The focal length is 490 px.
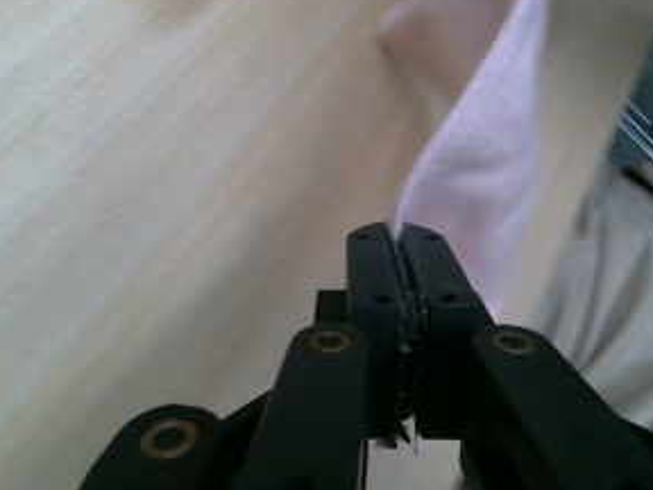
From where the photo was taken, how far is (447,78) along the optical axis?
0.16 metres

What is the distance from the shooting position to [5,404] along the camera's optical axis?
11.1 centimetres

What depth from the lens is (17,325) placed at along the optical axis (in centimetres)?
11.5

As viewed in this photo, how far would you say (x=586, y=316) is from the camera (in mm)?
222

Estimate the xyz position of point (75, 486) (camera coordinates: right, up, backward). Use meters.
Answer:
(-0.056, -0.054, -0.113)

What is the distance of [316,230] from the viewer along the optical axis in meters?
0.14

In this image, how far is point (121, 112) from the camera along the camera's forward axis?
0.437 feet

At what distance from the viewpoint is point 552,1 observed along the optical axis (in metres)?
0.20

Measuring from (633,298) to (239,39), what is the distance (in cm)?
20.7

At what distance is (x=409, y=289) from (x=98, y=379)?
78mm

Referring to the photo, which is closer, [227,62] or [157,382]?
[157,382]

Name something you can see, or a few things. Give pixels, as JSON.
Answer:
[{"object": "cloth", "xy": [470, 182]}]

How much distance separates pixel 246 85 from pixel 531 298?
115 millimetres

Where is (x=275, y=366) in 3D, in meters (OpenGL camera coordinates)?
(-0.013, -0.032, -0.131)

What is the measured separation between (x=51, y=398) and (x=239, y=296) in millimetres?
48

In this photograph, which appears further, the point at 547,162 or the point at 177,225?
the point at 547,162

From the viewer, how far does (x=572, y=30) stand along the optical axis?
0.20 m

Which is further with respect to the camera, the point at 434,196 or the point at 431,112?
the point at 431,112
